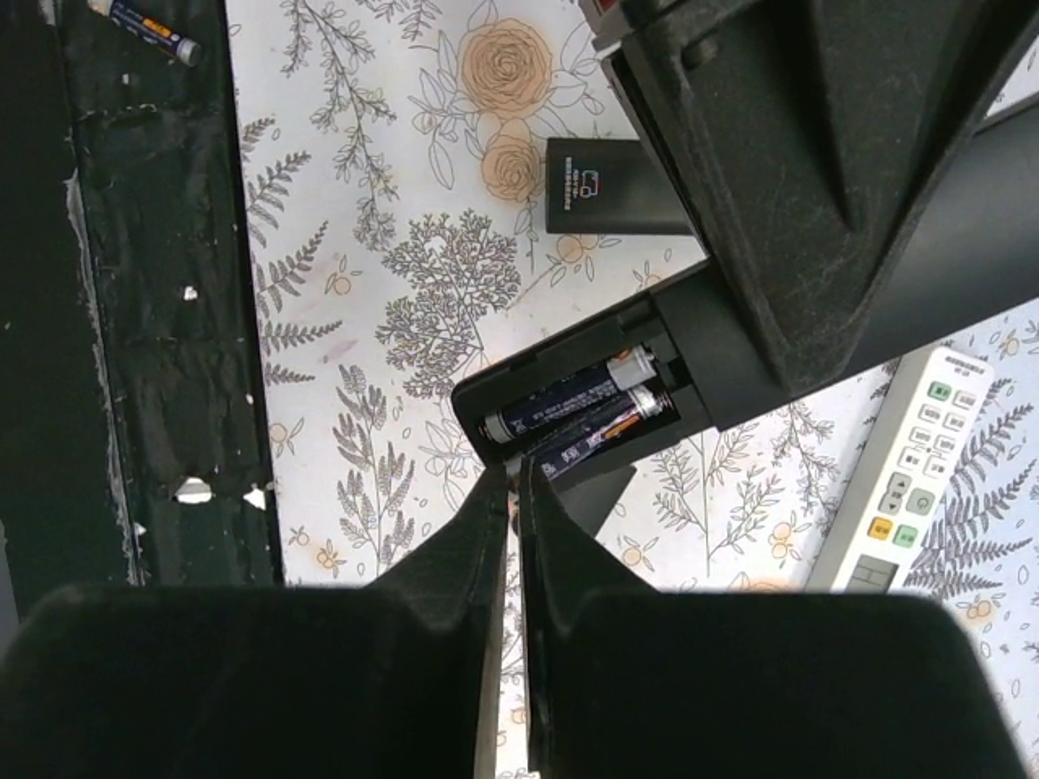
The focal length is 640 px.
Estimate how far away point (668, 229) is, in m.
0.28
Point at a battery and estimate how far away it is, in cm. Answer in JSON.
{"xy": [586, 388], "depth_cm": 14.6}
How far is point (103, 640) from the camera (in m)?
0.03
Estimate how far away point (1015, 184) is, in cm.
12.1
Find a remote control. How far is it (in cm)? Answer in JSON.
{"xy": [939, 385], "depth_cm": 28.9}
